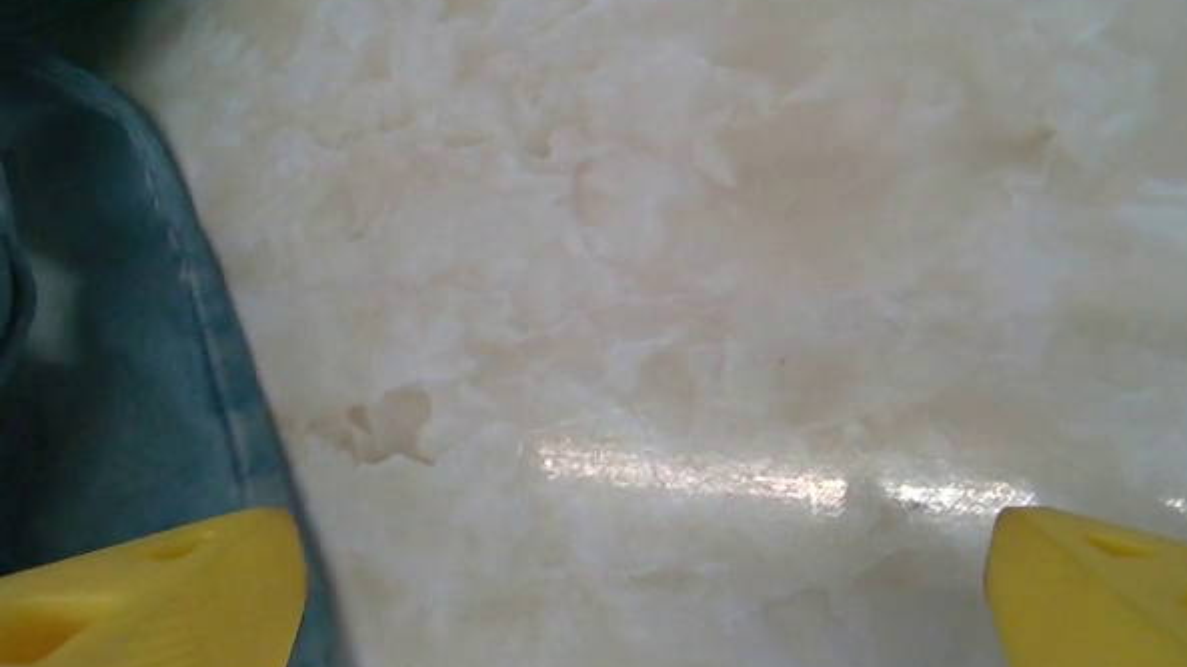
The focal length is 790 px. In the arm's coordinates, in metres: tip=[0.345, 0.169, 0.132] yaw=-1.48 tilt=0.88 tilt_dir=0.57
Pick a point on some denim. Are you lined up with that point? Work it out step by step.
Denim: at (135, 433)
Spot straight below the gripper: (876, 519)
Offset right in the picture ≈ -0.295 m
Offset up in the picture ≈ 0.031 m
Picture right, in the arm's axes = (cos(yaw), sin(yaw)) = (cos(-1.48), sin(-1.48)) = (0.091, -0.996)
Picture up, in the arm's axes = (-sin(yaw), cos(yaw)) = (0.996, 0.091)
Move = offset right × picture right + offset up × picture up = -0.295 × (0.091, -0.996) + 0.031 × (0.996, 0.091) = (0.004, 0.297) m
Target = tip + move = (0.345, 0.169) + (0.004, 0.297) = (0.349, 0.466) m
Distance to move = √(0.004² + 0.297²) = 0.297 m
Lined up (within 0.02 m)? 0.297 ≥ 0.02, so no
